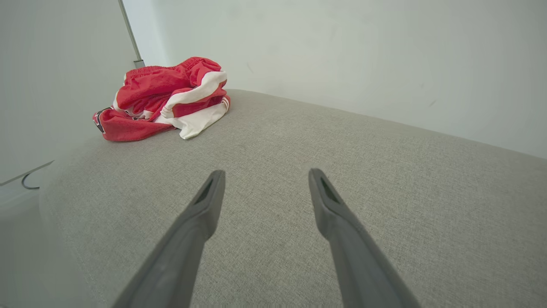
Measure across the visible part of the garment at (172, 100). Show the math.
Physical span ≈ 23.1 cm
Edges: (93, 117), (225, 90)
Apparent span = √((225 - 93)² + (117 - 90)²) = 135 px
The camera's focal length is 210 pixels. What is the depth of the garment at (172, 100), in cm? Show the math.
Distance = focal length × physical span / apparent span = 210 × 23.1 / 135 = 35.9 cm
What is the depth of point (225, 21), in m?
0.727
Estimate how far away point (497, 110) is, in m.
0.419
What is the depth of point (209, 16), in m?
0.759
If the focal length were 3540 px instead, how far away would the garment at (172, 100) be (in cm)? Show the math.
Distance = focal length × physical span / apparent span = 3540 × 23.1 / 135 = 605.7 cm
